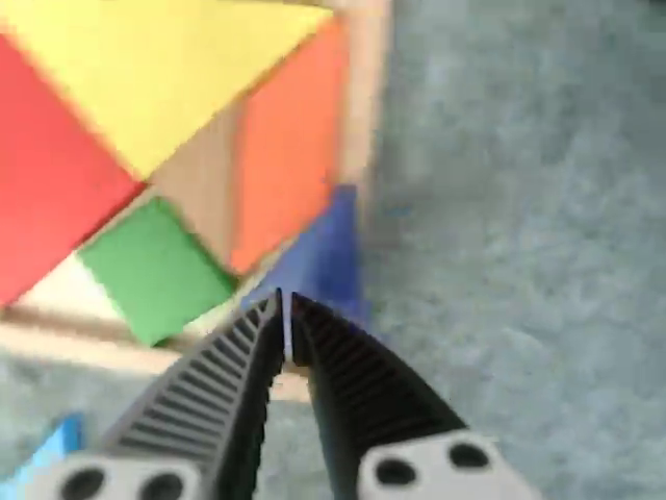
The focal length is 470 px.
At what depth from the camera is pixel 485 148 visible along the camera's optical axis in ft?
0.41

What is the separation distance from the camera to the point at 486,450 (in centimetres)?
7.2

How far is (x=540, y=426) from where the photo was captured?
0.15m

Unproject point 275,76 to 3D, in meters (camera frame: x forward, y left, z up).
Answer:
(0.116, 0.012, 0.041)

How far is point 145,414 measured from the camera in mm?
84

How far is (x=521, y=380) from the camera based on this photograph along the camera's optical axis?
14.3cm

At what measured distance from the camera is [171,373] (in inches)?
3.63

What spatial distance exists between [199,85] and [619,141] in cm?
10.7

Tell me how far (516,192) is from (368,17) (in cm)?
5.9

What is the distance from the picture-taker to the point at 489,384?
14.4 centimetres

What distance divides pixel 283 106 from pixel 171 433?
7.8 centimetres

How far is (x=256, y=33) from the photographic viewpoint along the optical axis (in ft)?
0.37

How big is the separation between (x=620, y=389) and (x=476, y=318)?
4.9cm

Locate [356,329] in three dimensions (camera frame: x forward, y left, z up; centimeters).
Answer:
(10.8, -0.8, -2.0)

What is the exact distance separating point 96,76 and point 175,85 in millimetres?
21

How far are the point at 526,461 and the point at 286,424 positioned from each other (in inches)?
3.04

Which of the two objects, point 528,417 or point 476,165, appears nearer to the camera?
point 476,165

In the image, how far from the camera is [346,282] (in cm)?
12.5

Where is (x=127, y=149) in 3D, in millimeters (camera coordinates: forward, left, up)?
(125, 51, 25)

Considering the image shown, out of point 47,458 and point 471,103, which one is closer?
point 471,103

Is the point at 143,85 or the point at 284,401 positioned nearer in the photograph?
the point at 143,85
